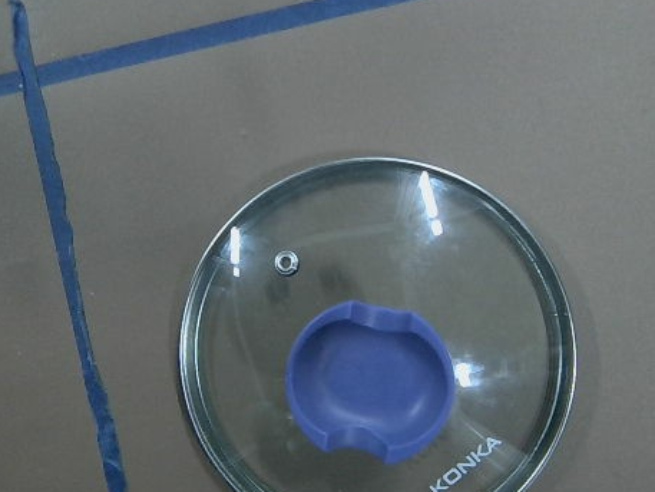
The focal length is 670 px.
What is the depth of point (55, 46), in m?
0.30
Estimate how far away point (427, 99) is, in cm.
29.5
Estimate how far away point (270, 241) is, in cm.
30.2
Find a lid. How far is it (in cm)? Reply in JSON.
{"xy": [380, 353], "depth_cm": 25.4}
